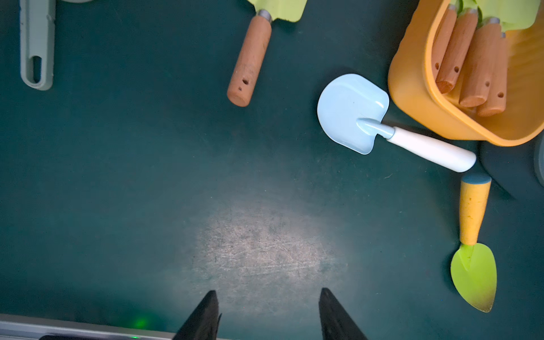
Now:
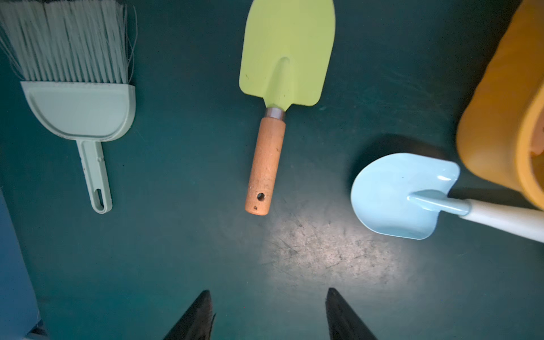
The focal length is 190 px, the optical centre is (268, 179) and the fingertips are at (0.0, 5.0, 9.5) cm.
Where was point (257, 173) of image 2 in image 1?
[244, 59]
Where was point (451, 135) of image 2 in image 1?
[384, 78]
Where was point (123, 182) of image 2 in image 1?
[76, 56]
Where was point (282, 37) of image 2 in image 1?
out of view
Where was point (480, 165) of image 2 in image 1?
[402, 93]
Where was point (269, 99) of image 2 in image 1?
[259, 6]
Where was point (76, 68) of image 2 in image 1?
out of view
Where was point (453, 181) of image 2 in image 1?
[385, 110]
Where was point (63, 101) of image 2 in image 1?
out of view
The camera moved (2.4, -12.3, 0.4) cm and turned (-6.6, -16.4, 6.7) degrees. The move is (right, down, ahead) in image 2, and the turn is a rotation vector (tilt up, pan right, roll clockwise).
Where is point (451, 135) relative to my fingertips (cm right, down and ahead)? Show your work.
Same point in image 1: (384, 78)
Lens distortion: small
Without the rotation = (384, 78) rotated by (6.6, 16.4, -6.7) degrees = (474, -8)
Shift in y = -8 − 135 = -143 px
Pixels from centre = -8 − 179 = -187 px
Depth = (focal length × move down − pixels from centre × move ahead) / shift = (190 × (-12.3) − (-187) × 0.4) / (-143) = (-2337 − (-74.8)) / (-143) = -2262.2 / (-143) = 15.8 cm
Right of the camera ≈ 15.2 cm
Down from the camera ≈ -3.5 cm
From the fingertips = (right, down, depth) − fingertips = (15.2, -3.5, 15.8) − (0.0, 5.0, 9.5) = (15.2, -8.5, 6.3) cm
Would closing now pinch that exact spot? no
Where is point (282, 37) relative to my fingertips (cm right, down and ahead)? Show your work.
Same point in image 1: out of view, so can't triangulate
Depth by eye ≈ 15.6 cm
Right of the camera ≈ 1.1 cm
Down from the camera ≈ -10.9 cm
From the fingertips = (right, down, depth) − fingertips = (1.1, -10.9, 15.6) − (0.0, 5.0, 9.5) = (1.1, -15.9, 6.1) cm
Would closing now pinch that exact spot? no
